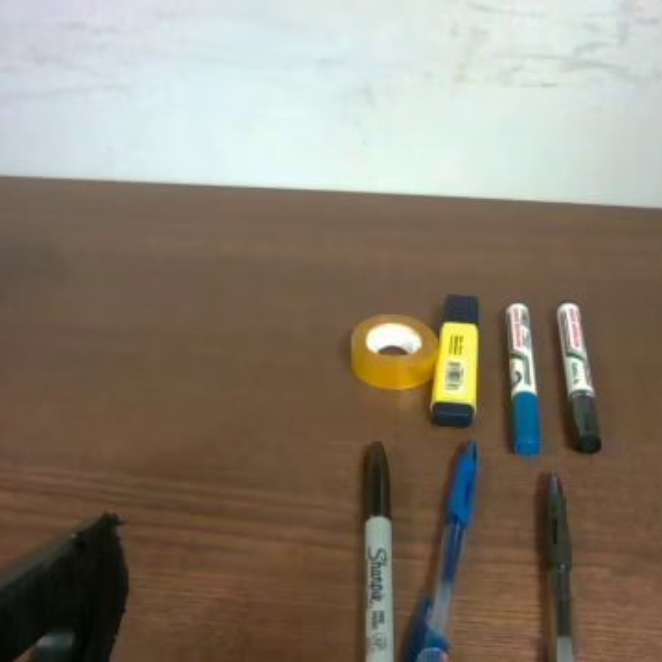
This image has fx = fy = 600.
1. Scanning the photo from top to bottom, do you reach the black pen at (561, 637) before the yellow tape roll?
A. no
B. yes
A.
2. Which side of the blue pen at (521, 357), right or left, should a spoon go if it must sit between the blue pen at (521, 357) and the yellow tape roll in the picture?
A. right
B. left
B.
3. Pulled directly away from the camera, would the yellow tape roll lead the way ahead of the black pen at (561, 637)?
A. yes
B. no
A.
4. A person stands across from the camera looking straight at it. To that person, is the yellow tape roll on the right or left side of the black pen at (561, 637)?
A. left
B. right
B.
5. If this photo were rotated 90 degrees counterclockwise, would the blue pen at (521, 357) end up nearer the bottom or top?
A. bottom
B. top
B.
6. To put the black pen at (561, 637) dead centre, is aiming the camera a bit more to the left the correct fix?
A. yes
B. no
B.
